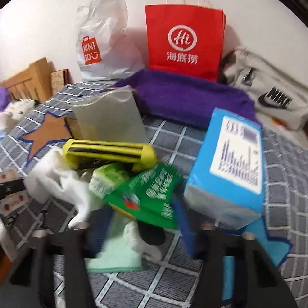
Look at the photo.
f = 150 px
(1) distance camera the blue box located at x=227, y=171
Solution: Maybe 13.6 cm.
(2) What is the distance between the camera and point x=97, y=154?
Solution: Looks like 13.4 cm.
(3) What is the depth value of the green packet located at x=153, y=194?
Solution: Estimated at 12.2 cm.
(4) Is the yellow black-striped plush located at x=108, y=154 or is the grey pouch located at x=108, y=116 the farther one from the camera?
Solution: That would be the grey pouch.
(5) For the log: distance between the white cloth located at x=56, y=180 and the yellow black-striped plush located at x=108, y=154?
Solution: About 7.1 cm, straight-line.
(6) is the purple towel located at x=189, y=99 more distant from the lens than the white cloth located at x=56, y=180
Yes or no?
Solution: yes
